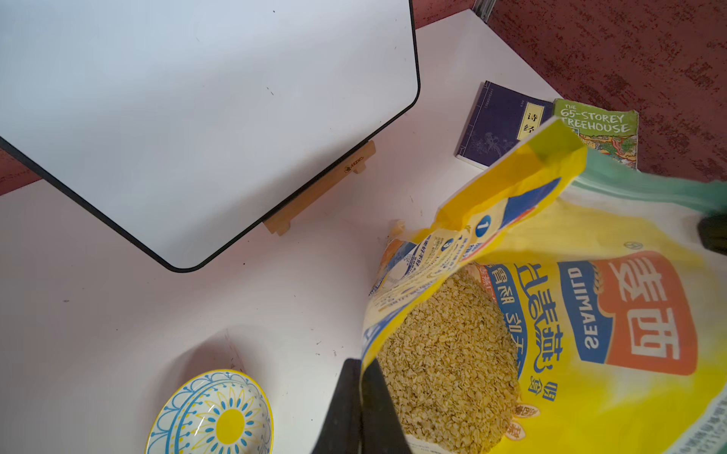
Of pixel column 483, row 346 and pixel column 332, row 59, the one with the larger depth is pixel column 332, row 59.
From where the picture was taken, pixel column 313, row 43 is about 282 millimetres away.
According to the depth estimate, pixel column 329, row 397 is 315 millimetres from the camera.
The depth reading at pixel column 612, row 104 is 508 millimetres.
